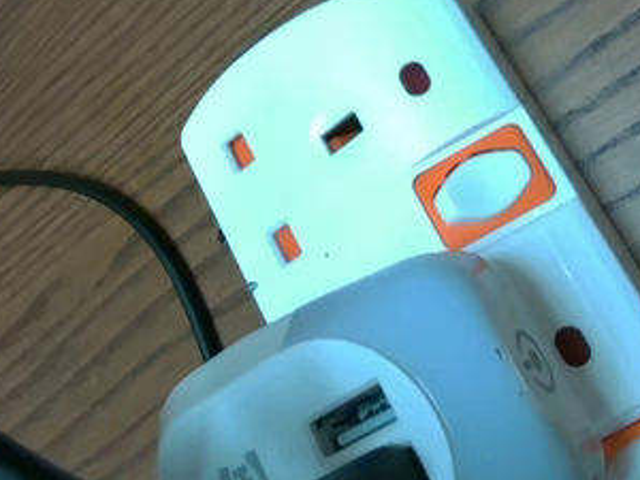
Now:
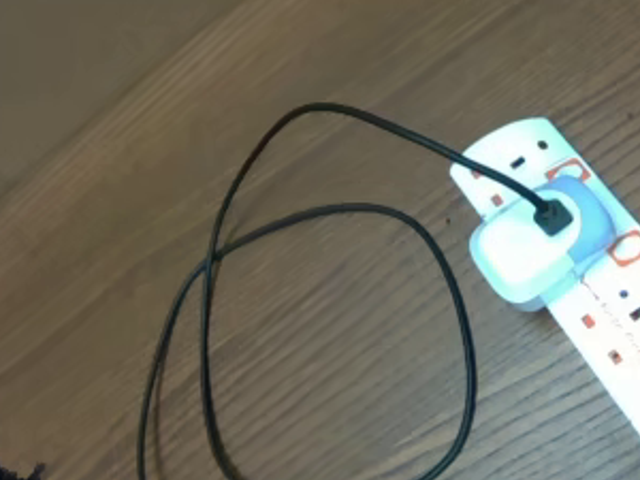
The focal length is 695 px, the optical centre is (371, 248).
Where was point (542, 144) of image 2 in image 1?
[417, 74]
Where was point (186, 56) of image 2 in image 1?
out of view
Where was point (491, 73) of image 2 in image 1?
out of view
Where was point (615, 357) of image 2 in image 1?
out of view
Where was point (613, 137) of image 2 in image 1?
out of view
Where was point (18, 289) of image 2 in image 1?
out of view
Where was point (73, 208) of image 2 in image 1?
out of view
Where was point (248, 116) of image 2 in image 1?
out of view
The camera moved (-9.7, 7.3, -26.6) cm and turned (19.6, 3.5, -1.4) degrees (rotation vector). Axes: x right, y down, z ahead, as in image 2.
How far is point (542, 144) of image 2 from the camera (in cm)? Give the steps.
Same point in image 1: (417, 74)
Lens distortion: small
With the camera's turn undone = (417, 74) rotated by (-19.6, -3.5, 1.4) degrees = (375, 316)
Disparity in y = 316 − 144 = 172 px
Pixels from centre = 316 − 248 = 68 px
Depth = (focal length × move down − pixels from centre × move ahead) / disparity = (695 × 7.3 − 68 × (-26.6)) / 172 = (5073.5 − (-1808.8)) / 172 = 6882.3 / 172 = 40.0 cm
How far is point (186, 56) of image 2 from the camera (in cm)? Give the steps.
Same point in image 1: out of view, so can't triangulate
Depth by eye ≈ 57.4 cm
